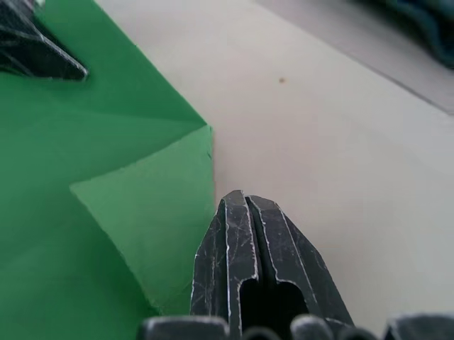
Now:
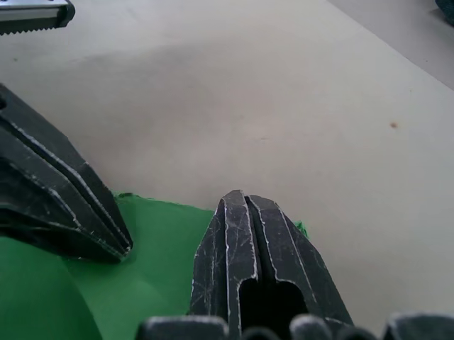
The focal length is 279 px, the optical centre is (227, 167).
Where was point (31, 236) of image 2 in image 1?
out of view
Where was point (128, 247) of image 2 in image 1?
moved
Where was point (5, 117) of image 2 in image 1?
out of view
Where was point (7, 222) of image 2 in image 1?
on the gripper
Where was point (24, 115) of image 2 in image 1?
out of view
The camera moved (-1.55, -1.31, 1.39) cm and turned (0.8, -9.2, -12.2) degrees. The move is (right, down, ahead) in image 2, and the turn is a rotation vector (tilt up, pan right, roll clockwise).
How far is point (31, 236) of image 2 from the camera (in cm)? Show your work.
In image 1: out of view, so can't triangulate
Depth by eye: about 7.8 cm
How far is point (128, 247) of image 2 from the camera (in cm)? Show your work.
In image 1: it moved, so can't triangulate
Depth by eye: about 9.1 cm
